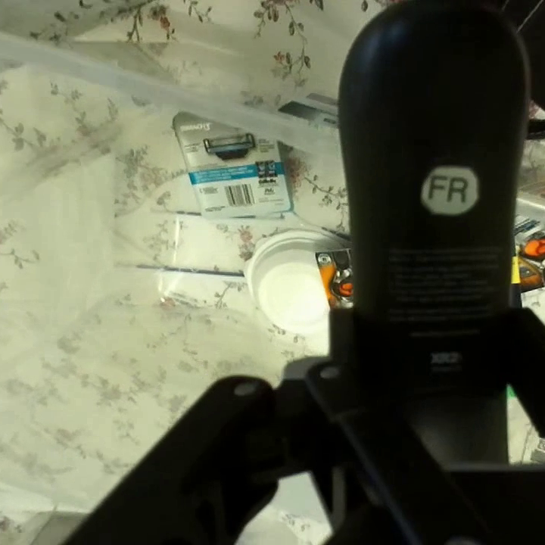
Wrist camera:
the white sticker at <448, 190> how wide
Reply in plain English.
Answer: Close to 14 millimetres.
